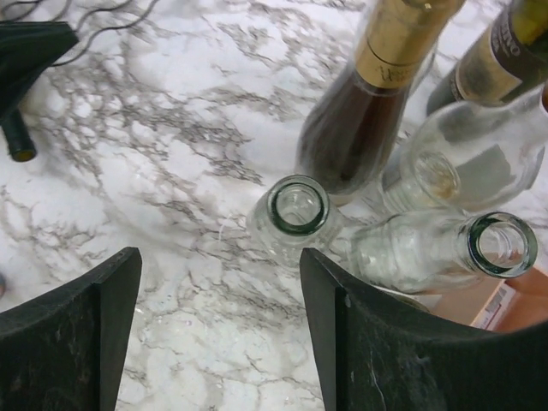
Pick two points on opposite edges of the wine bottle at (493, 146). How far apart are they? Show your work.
Real size ≈ 7.2 cm
Opposite edges: (479, 105), (512, 197)
Apparent size = √((512 - 479)² + (197 - 105)²) = 98 px
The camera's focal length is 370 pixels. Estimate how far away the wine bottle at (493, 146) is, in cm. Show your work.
Depth = focal length × real size / apparent size = 370 × 7.2 / 98 = 27.2 cm
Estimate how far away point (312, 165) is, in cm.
29.5
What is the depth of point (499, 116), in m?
0.240
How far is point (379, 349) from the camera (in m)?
0.070
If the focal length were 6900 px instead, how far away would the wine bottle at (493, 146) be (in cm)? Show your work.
Depth = focal length × real size / apparent size = 6900 × 7.2 / 98 = 506.9 cm
